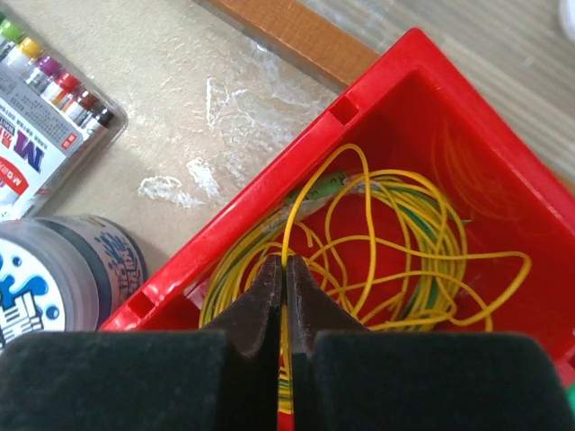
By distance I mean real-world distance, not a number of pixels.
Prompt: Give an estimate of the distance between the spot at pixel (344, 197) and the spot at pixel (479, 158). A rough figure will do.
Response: Roughly 7 cm.

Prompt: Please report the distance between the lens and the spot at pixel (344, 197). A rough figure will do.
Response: Roughly 19 cm.

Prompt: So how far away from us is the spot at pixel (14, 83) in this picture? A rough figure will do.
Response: Roughly 19 cm.

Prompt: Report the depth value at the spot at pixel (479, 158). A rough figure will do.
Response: Roughly 13 cm.

